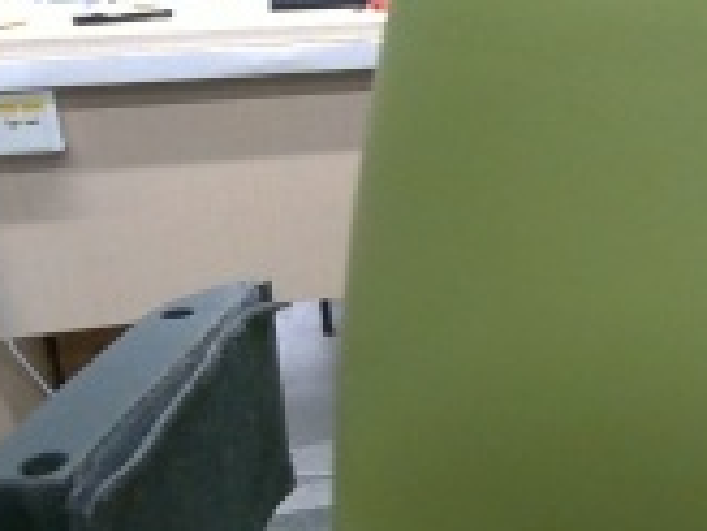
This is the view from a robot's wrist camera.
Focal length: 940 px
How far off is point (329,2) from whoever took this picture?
Measured from the camera, point (329,2) is 154.1 cm away.
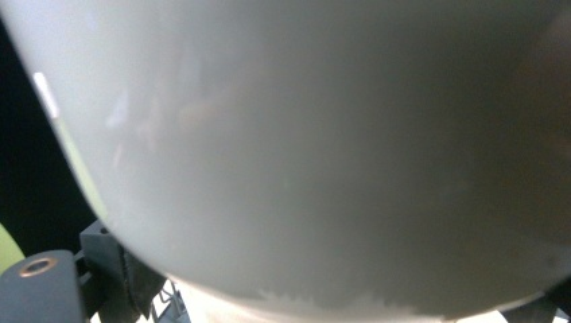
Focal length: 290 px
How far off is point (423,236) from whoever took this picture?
Measured from the camera, point (423,236) is 5.6 cm away.
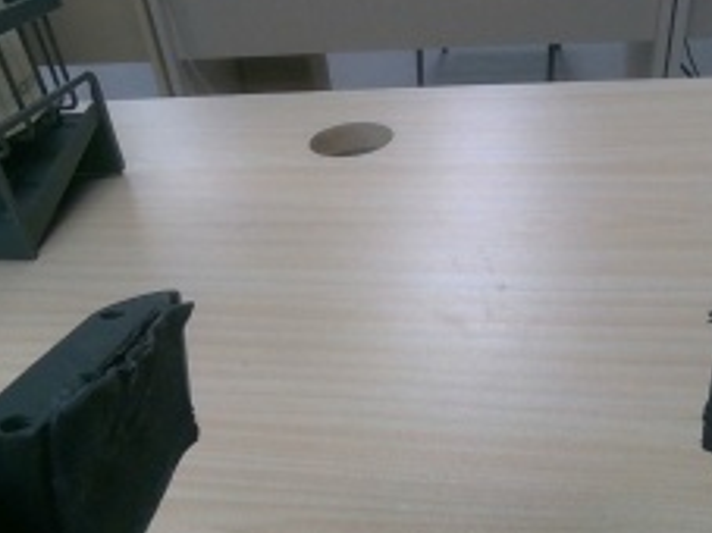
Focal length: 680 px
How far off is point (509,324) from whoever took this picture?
Measured from the camera, point (509,324) is 24.9 cm away.
